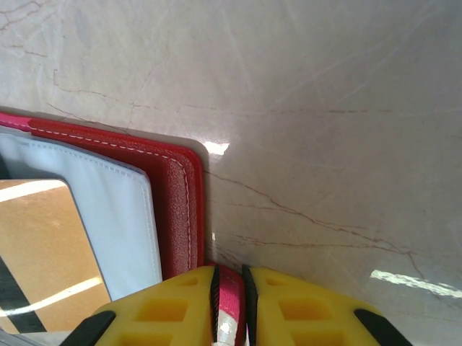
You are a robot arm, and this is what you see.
The sideways and vertical offset from the gripper's axis to the red cover @ (x=172, y=167) is 1.6 cm left and 4.1 cm up.
